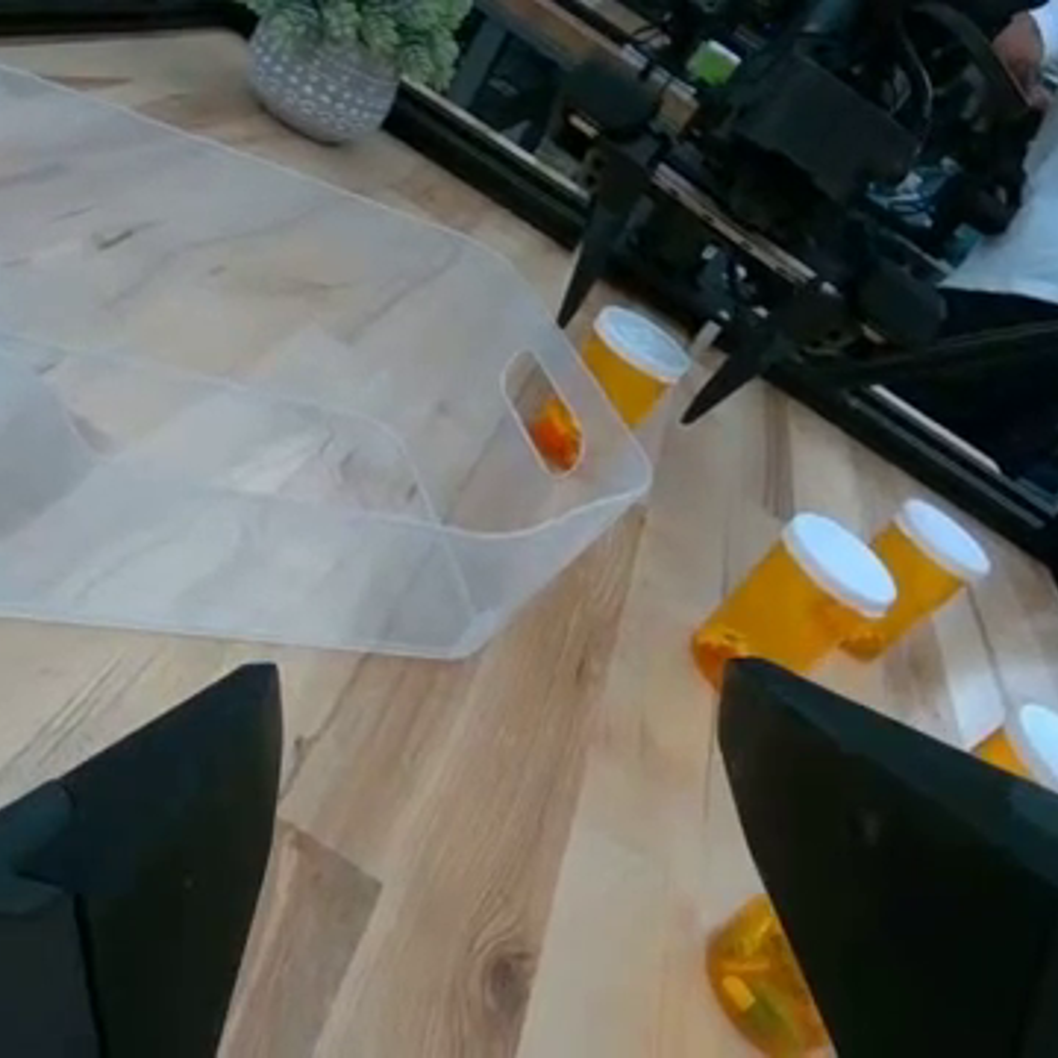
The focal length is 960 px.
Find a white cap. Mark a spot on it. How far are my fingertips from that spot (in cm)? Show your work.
Where the fingertips would meet: at (512, 704), depth ≈ 11.0 cm
White cap: at (839, 559), depth ≈ 33.8 cm
Ahead = object depth − fingertip depth = 33.8 − 11.0 = 22.8 cm
Right of the fingertips ≈ 13.8 cm
Down from the fingertips ≈ -1.1 cm
Distance = √(ahead² + right² + down²) = √(22.8² + 13.8² + (-1.1)²) = 26.7 cm
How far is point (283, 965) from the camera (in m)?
0.204
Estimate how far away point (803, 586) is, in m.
0.333
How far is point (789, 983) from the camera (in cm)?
24.7
